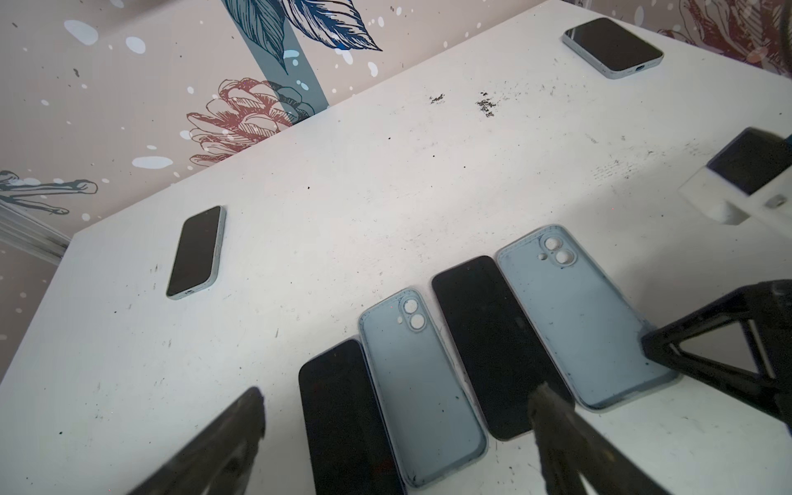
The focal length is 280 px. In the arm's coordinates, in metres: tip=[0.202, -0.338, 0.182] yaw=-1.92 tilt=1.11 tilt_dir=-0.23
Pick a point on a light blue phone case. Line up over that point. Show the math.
Light blue phone case: at (438, 437)
Spot straight below the gripper: (441, 435)
Error right in the picture: about -0.003 m
Error up in the picture: about -0.001 m
Picture right, in the arm's axes = (cos(yaw), sin(yaw)) = (cos(-1.92), sin(-1.92)) = (-0.342, -0.940)
Picture up, in the arm's axes = (-sin(yaw), cos(yaw)) = (0.940, -0.342)
Move = error right * picture right + error up * picture up = -0.003 * (-0.342, -0.940) + (-0.001) * (0.940, -0.342) = (0.000, 0.003) m
Goal = tip + move = (0.202, -0.338) + (0.000, 0.003) = (0.202, -0.335) m
Distance to move = sqrt(0.000^2 + 0.003^2) = 0.003 m
Lined up already (within 0.02 m)? 0.003 < 0.02, so yes
